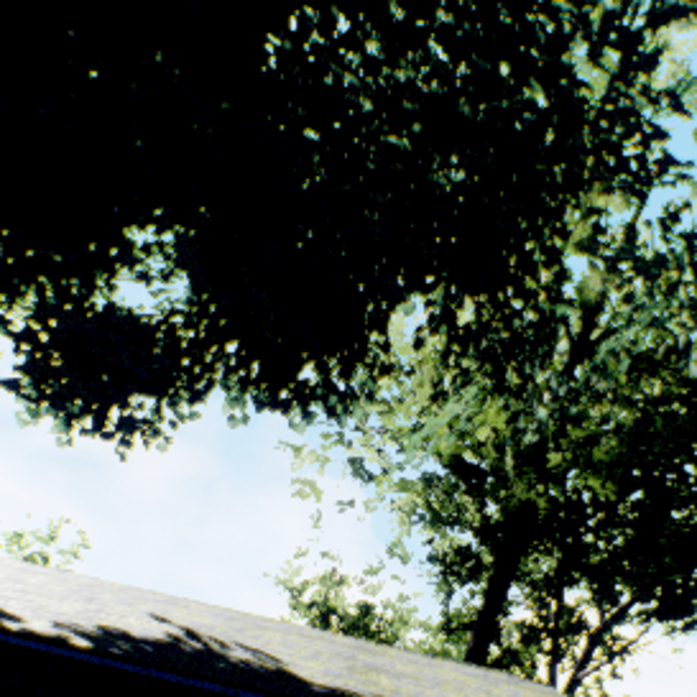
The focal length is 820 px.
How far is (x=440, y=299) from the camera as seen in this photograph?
16983mm

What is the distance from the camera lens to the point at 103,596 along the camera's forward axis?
40.5ft

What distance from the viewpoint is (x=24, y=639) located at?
7.98 meters

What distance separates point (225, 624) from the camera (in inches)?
478

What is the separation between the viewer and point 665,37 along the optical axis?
2279 cm

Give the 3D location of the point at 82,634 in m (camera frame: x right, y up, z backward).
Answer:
(-2.86, -3.12, -8.50)

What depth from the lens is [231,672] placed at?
26.5 ft

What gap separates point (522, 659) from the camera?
23058mm

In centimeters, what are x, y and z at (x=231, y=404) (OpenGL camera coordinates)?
(-193, -106, -1375)

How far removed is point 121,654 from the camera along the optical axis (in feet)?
25.5

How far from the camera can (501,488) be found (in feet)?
63.9

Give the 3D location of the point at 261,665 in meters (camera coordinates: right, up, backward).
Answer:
(-1.01, -3.69, -8.97)
